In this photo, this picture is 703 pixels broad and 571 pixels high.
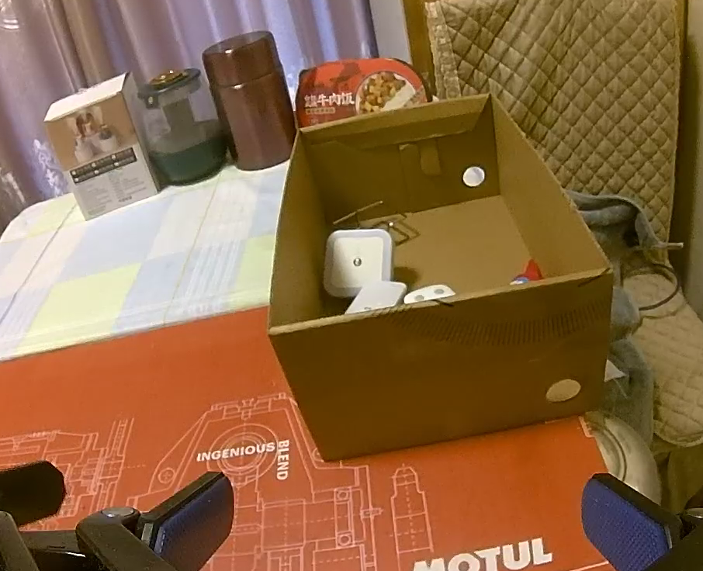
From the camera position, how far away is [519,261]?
1.816 ft

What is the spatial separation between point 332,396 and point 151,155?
0.631 meters

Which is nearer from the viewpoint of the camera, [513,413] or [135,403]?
[513,413]

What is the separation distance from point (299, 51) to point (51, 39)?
2.587ft

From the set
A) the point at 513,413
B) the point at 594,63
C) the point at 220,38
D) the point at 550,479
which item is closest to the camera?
the point at 550,479

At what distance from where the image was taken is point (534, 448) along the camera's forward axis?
383 millimetres

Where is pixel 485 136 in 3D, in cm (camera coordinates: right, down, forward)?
(14.3, -16.4, 61.0)

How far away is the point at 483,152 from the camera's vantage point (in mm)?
622

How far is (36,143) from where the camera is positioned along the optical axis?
172.0cm

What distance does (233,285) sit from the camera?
62.7 cm

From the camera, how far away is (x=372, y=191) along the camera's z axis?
25.44 inches

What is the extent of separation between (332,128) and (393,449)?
34.7 cm

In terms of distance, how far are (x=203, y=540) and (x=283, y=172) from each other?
75.7 centimetres

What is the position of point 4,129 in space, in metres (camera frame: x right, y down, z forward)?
(-1.183, -0.548, 1.674)

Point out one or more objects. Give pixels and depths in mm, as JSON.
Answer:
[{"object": "open cardboard box", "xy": [434, 378], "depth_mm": 365}, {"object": "quilted chair", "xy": [604, 115], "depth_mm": 857}]

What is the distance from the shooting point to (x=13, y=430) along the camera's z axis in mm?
521

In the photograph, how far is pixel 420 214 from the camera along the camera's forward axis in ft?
2.145

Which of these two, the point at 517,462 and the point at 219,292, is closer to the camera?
the point at 517,462
